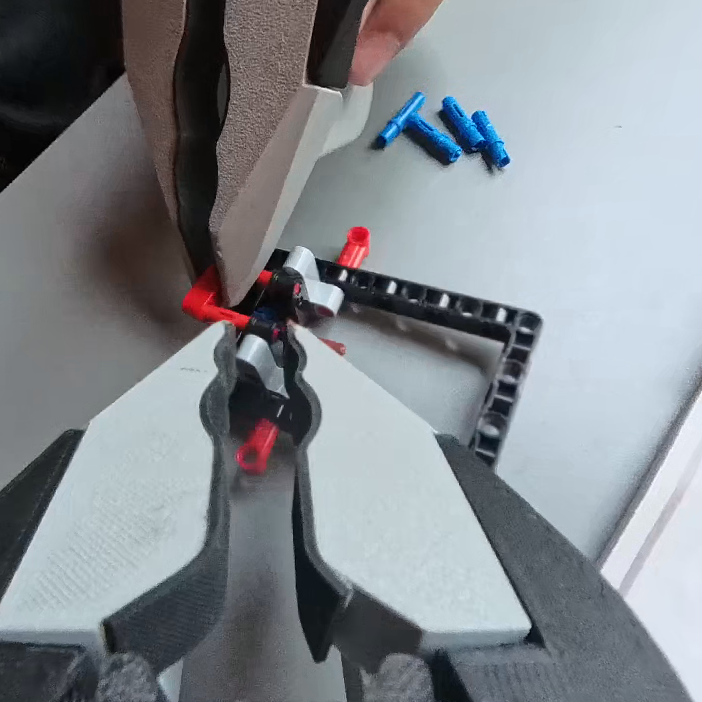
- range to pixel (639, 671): 6.5 cm.
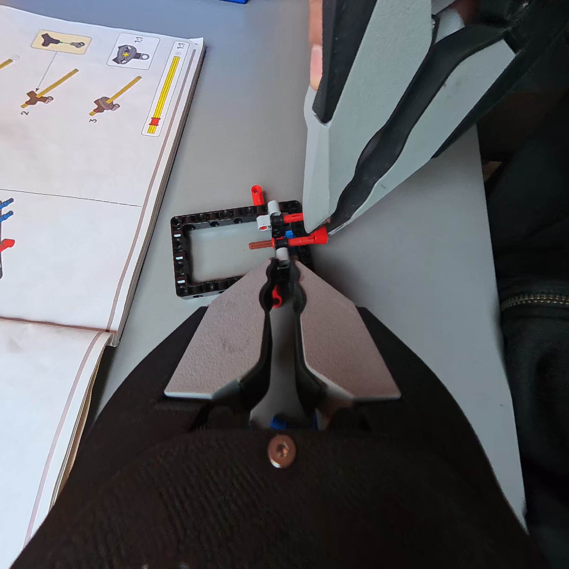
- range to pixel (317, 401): 7.2 cm.
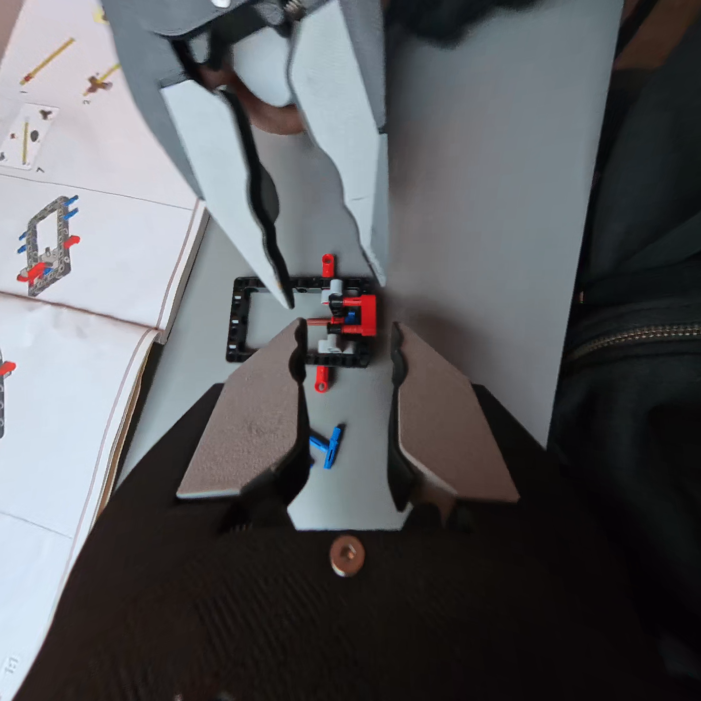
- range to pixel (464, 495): 6.3 cm.
